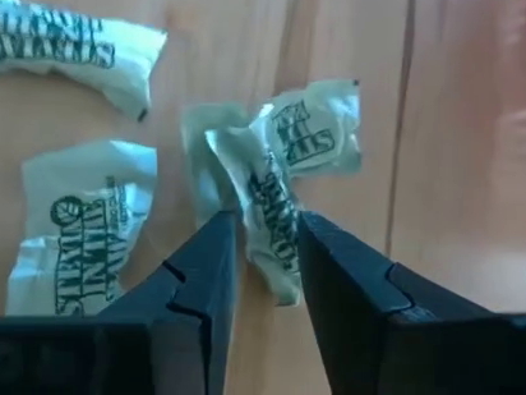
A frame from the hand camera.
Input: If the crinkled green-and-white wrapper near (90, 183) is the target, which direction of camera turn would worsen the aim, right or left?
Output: right
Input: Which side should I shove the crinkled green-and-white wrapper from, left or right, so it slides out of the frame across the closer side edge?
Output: right
